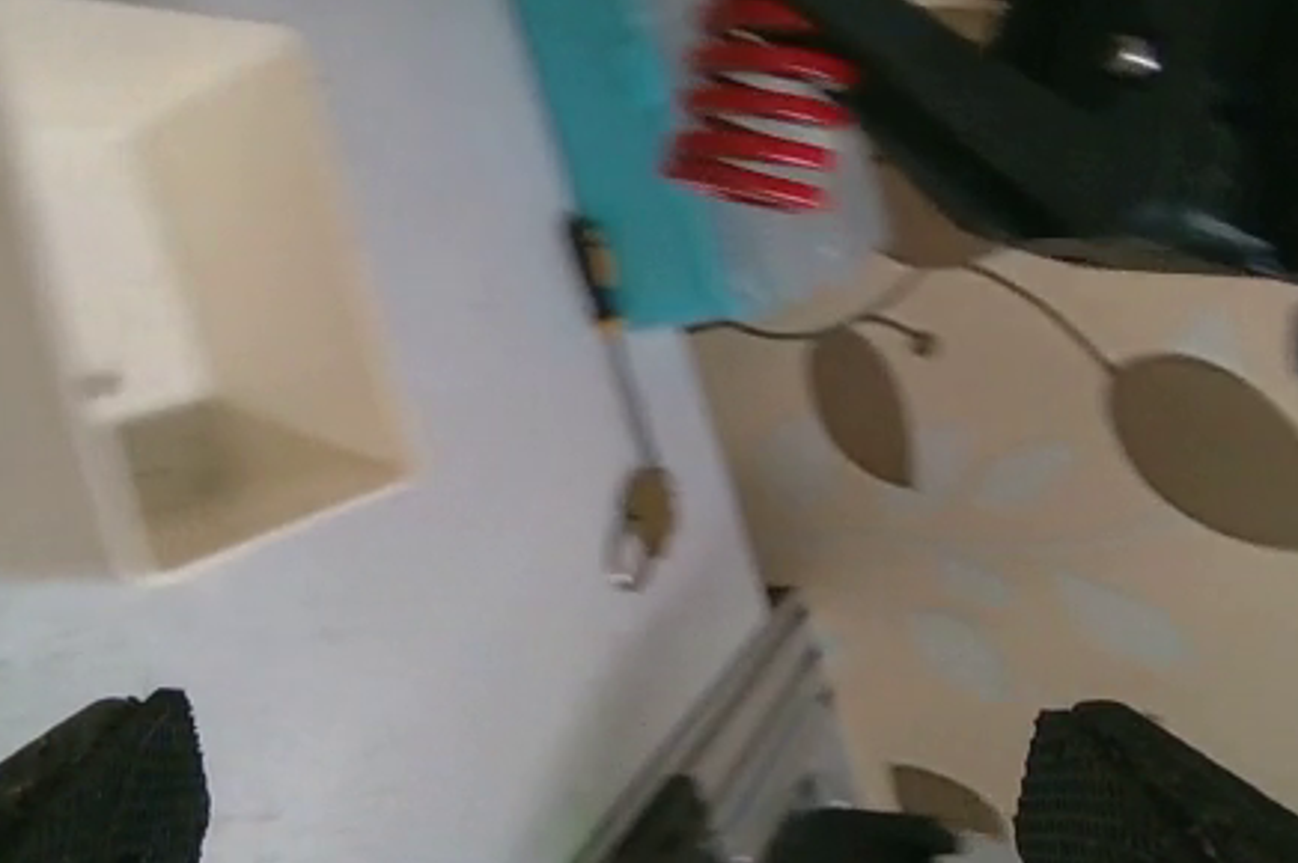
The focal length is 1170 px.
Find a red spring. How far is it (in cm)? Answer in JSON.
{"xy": [766, 75], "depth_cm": 17.9}
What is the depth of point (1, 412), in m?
0.279
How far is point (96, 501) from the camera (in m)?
0.262
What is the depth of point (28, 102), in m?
0.331
